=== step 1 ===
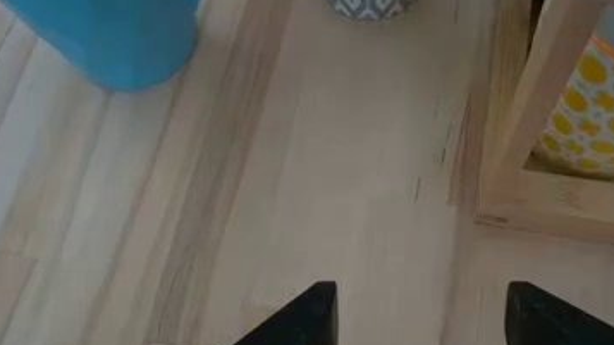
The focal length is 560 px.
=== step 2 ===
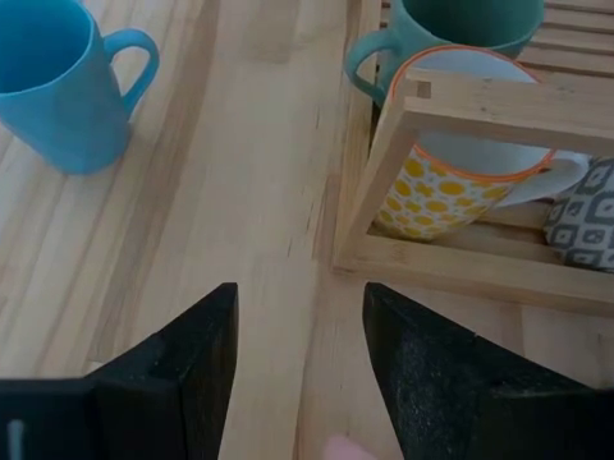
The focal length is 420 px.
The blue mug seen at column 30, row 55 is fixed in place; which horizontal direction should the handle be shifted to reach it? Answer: Left
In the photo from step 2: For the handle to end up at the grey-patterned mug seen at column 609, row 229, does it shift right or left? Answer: Right
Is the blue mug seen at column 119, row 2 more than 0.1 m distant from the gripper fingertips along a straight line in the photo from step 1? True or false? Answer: True
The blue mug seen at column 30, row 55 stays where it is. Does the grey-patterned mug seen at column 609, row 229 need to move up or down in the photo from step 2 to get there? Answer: Up
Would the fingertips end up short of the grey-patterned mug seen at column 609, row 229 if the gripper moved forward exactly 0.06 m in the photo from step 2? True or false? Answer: True
